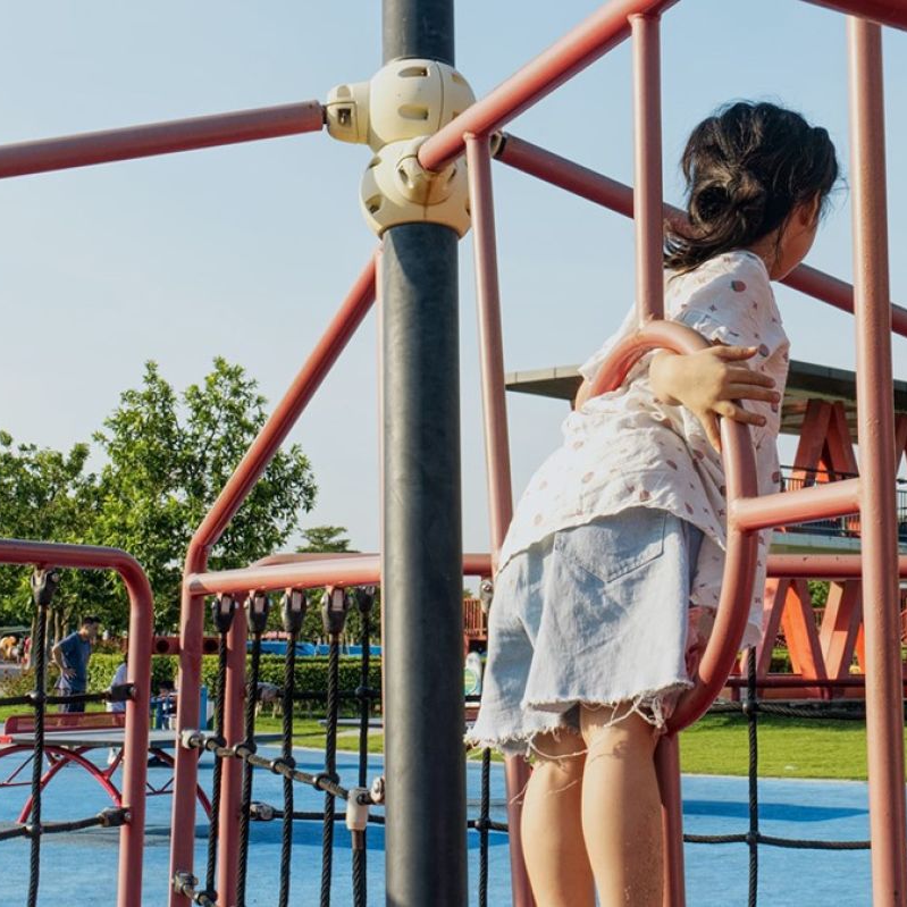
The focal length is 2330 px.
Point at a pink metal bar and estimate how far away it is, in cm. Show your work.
Pixel: (874, 468)
Edges: (854, 18), (888, 904)
Span in the image = √((888 - 854)² + (904 - 18)²) = 887 px
Actual span ≈ 102.0 cm
Distance = focal length × actual span / span in the image = 2330 × 102.0 / 887 = 267.9 cm
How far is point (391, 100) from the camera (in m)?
4.015
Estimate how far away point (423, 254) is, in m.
3.960
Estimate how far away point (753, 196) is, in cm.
352.3
